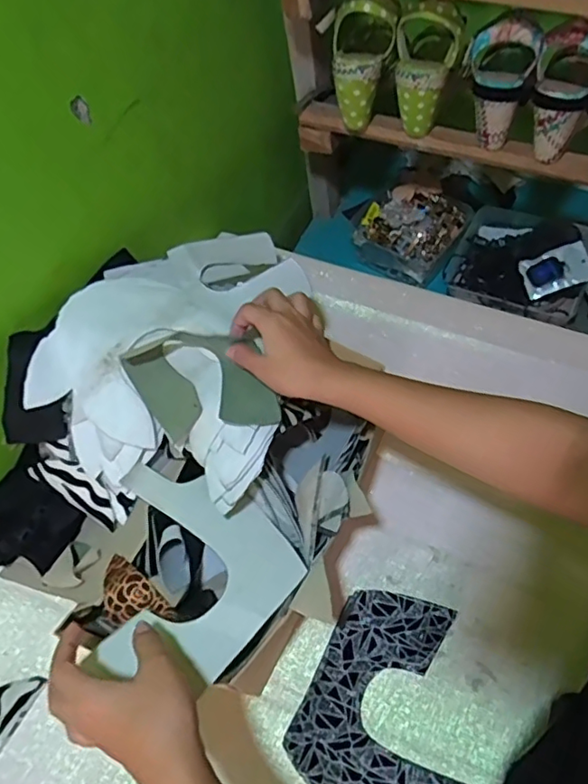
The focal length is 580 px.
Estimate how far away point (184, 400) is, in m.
0.514
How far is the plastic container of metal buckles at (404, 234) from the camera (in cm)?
94.8
